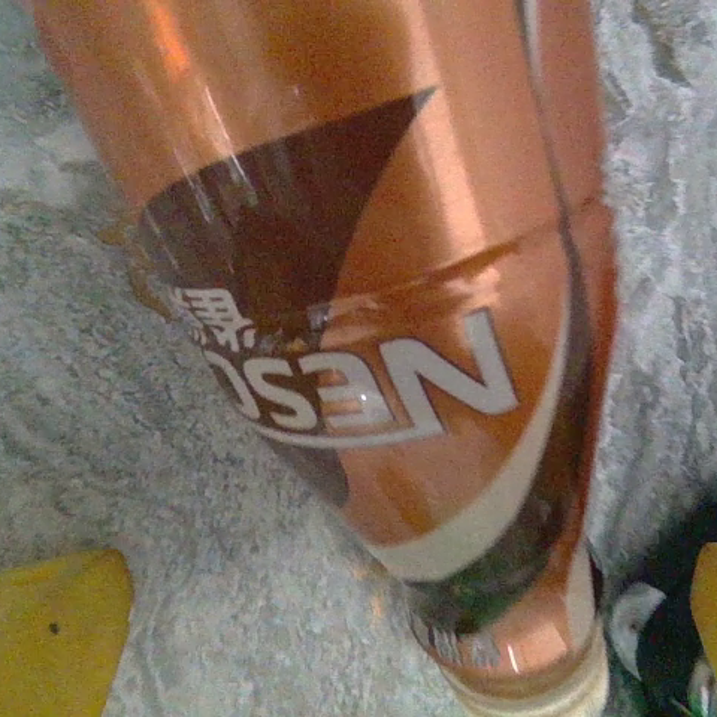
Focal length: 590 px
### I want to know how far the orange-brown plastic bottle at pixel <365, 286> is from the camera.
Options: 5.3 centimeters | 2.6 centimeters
5.3 centimeters

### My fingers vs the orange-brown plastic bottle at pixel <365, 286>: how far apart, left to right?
0.4 centimeters to the left

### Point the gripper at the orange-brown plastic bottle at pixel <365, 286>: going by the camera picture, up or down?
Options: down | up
up

